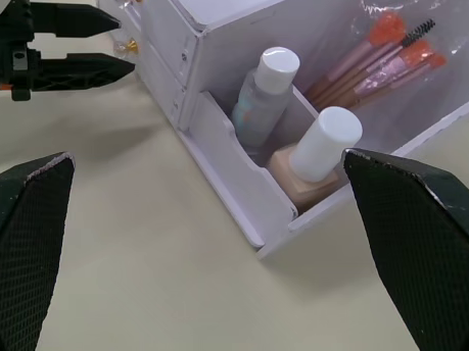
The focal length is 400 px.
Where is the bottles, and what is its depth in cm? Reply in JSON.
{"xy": [265, 95], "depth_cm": 24.7}
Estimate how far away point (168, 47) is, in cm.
27.2
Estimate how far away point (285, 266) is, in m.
0.288
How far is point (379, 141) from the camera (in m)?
0.321
